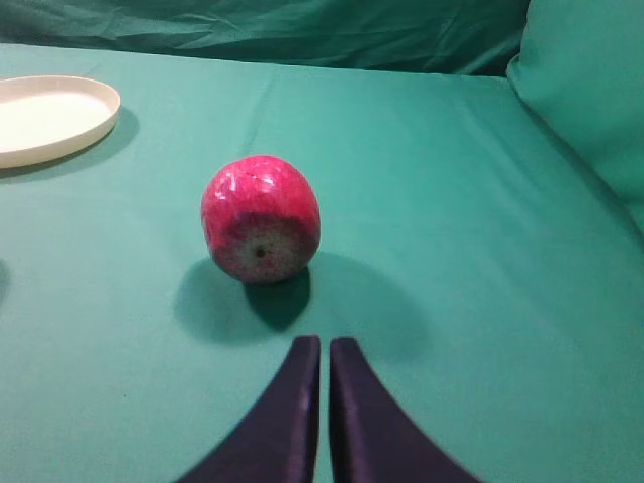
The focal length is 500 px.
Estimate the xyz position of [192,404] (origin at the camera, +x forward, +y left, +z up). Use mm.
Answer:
(271, 71, -88)

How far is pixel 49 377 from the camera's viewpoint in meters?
0.281

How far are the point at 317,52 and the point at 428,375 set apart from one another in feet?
1.781

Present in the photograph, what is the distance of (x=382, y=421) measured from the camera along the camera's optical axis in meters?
0.085

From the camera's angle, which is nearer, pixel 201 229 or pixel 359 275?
pixel 359 275

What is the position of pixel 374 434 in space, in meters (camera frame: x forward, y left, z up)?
(0.082, -0.007, -0.031)

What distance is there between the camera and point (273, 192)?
11.90 inches

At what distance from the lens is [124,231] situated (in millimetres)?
386

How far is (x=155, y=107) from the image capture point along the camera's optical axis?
0.566 meters

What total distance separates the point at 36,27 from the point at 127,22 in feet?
0.443

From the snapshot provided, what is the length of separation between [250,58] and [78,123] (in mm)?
288

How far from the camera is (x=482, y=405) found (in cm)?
27.7

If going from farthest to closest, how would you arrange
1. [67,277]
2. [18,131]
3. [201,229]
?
1. [18,131]
2. [201,229]
3. [67,277]

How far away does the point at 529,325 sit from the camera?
325 millimetres

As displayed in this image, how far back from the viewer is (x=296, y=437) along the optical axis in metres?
0.080

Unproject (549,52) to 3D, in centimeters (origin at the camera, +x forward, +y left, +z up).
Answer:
(54.5, -23.1, 19.1)

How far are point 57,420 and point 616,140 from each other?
44.7 centimetres

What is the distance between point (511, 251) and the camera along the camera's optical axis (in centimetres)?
38.4

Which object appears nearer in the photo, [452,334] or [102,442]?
[102,442]

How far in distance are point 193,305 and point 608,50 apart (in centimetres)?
39.6

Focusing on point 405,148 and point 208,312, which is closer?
point 208,312

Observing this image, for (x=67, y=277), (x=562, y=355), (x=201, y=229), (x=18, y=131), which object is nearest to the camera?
(x=562, y=355)

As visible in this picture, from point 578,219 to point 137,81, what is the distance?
0.509 metres
